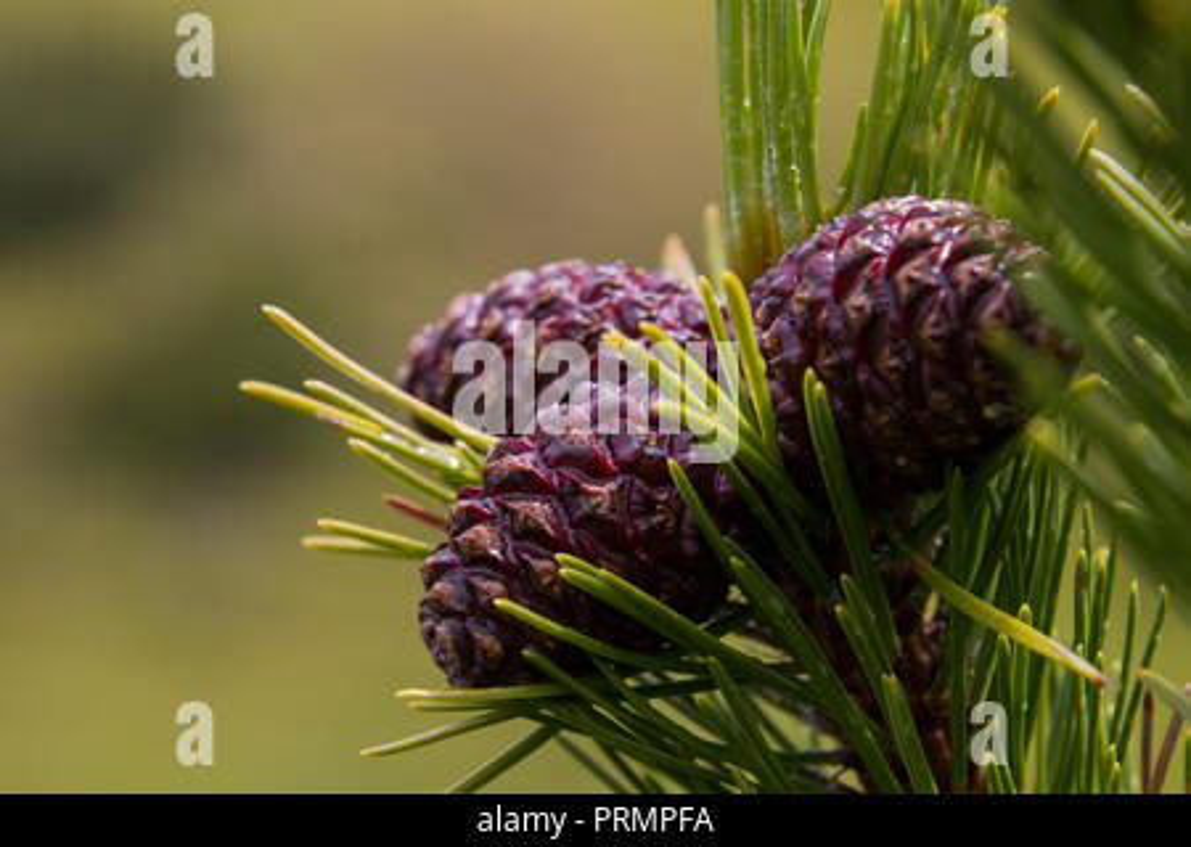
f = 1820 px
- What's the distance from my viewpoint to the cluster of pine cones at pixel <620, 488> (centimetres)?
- 29.5 centimetres, roughly.
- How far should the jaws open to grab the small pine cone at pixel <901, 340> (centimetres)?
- Best guess: 5.0 centimetres.
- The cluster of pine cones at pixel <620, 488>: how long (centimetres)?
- 10.9 centimetres.
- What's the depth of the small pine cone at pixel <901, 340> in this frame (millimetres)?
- 276 millimetres.
